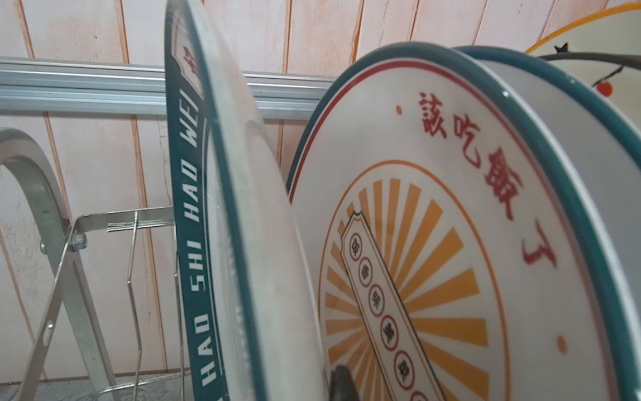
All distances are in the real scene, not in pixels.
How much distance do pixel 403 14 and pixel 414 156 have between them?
24.8 centimetres

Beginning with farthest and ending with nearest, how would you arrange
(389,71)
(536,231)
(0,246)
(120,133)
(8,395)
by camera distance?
(8,395), (0,246), (120,133), (389,71), (536,231)

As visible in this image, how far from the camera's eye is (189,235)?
16.8 cm

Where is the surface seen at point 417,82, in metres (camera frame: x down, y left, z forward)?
(-0.038, -0.033, 0.125)

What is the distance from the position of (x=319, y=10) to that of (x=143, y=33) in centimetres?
15.2

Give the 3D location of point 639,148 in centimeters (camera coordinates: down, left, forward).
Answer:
(-1.1, -7.3, 8.6)

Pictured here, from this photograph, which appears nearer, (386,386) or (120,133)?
(386,386)

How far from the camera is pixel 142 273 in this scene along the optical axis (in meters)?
0.434

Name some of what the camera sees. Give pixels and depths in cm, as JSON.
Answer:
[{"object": "dark-green lettered plate", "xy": [201, 206], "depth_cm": 16.2}, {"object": "orange sunburst plate", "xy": [410, 289], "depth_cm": 14.4}]

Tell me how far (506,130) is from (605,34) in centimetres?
14.3

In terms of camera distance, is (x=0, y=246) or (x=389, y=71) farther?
(x=0, y=246)

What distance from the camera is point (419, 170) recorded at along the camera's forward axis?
13.8 cm

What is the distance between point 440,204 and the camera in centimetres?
12.9

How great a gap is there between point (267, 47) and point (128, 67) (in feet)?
0.385

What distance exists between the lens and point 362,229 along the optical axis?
0.575ft

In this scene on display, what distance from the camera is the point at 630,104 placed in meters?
0.137

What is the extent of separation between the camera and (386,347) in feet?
0.508

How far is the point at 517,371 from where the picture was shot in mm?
99
